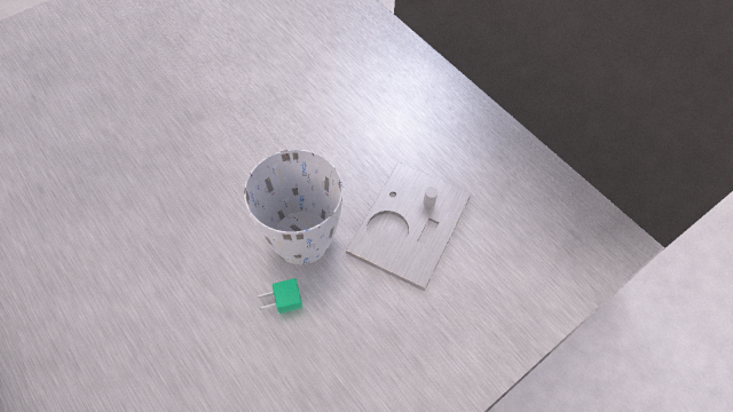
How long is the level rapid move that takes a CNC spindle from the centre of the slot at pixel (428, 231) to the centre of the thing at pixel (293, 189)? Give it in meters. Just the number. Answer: 0.14
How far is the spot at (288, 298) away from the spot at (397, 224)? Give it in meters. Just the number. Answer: 0.15
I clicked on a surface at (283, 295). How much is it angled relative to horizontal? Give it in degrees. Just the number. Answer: 0
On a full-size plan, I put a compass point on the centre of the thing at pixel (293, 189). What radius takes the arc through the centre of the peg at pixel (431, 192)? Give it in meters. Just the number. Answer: 0.15
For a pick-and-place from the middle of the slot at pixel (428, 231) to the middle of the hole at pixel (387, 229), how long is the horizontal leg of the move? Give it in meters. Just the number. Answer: 0.04
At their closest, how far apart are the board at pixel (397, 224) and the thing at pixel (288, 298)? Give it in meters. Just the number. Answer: 0.06
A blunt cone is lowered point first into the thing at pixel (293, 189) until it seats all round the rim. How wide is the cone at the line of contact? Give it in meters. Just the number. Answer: 0.09
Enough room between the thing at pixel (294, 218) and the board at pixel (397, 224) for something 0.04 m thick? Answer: nope
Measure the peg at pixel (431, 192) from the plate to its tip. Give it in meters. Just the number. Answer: 0.02
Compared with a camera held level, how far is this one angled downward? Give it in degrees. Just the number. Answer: 60
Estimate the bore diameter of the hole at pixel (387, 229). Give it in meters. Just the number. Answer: 0.05
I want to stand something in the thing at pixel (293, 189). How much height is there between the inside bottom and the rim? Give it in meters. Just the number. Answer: 0.10
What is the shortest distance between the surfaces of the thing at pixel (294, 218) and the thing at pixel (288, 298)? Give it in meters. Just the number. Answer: 0.02
